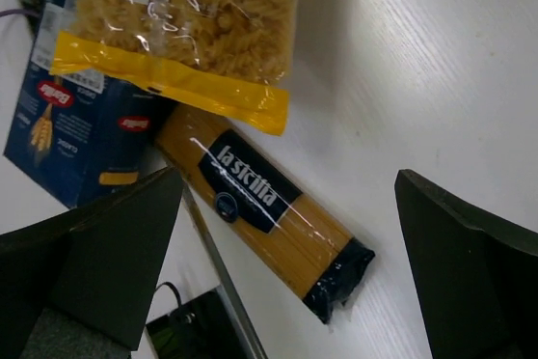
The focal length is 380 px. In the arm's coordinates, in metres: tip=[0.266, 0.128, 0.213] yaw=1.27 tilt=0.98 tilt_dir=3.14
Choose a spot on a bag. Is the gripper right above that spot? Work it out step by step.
Bag: pixel (182, 1)
Where the gripper would land: (388, 160)
Error right in the picture ~ -0.108 m
Error up in the picture ~ 0.108 m
Picture right, in the arm's axes = (cos(yaw), sin(yaw)) = (cos(1.27), sin(1.27)) = (0.296, 0.955)
Picture up, in the arm's axes = (-sin(yaw), cos(yaw)) = (-0.955, 0.296)
Move = error right * picture right + error up * picture up = -0.108 * (0.296, 0.955) + 0.108 * (-0.955, 0.296) = (-0.135, -0.071) m
New position = tip + move = (0.266, 0.128) + (-0.135, -0.071) = (0.131, 0.057) m
Length of the move = sqrt((-0.135)**2 + (-0.071)**2) = 0.153 m
Lined up (within 0.02 m)? 0.153 >= 0.02, so no
